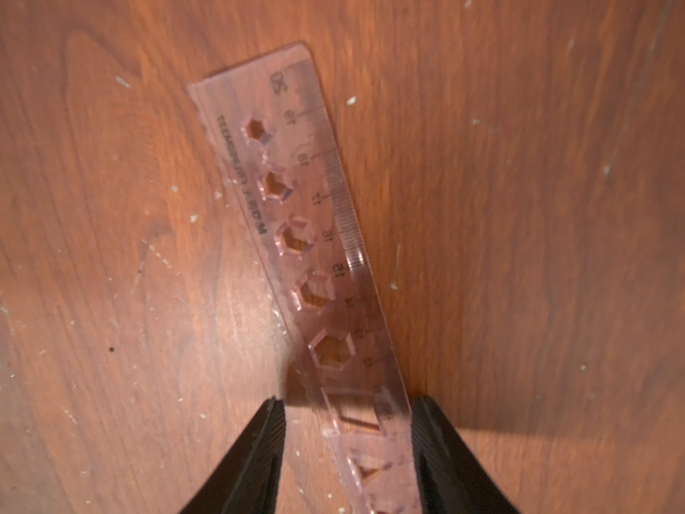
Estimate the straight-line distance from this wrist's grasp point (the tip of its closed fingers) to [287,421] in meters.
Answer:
0.03

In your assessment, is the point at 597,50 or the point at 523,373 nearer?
the point at 597,50

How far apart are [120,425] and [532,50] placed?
0.18 m

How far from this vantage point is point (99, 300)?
0.10 meters

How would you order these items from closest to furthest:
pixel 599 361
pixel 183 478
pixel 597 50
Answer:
pixel 597 50, pixel 599 361, pixel 183 478

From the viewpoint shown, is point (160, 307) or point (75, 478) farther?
point (75, 478)

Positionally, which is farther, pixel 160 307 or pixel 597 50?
pixel 160 307

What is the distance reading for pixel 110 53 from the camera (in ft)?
0.25

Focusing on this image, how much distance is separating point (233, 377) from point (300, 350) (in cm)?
2.8

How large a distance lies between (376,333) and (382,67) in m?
0.07

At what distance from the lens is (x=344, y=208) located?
0.262ft

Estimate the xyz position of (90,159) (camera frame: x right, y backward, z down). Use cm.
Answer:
(-7.4, -8.7, -2.7)

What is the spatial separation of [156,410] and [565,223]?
0.491 ft

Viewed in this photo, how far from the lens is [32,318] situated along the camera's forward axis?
10.9 centimetres

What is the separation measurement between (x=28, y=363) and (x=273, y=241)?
0.374 feet

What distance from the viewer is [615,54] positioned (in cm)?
6.1

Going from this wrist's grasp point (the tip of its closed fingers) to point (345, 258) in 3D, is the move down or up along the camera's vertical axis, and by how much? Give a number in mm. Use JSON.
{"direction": "up", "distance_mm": 49}

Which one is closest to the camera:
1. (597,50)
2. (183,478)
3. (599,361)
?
(597,50)

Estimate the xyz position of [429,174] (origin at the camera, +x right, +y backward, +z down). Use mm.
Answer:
(23, -74, -20)

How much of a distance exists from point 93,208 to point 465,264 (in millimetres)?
113

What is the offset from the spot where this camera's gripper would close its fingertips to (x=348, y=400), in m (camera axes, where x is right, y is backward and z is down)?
(-0.002, -0.003, -0.004)

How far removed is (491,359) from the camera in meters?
0.09

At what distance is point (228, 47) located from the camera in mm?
73

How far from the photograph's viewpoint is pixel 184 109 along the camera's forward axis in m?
0.08

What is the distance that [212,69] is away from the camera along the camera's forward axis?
7.5 centimetres

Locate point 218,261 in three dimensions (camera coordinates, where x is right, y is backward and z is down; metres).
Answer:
(-0.038, -0.090, 0.001)

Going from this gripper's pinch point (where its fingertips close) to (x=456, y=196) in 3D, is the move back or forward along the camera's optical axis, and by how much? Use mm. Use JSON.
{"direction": "back", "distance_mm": 21}
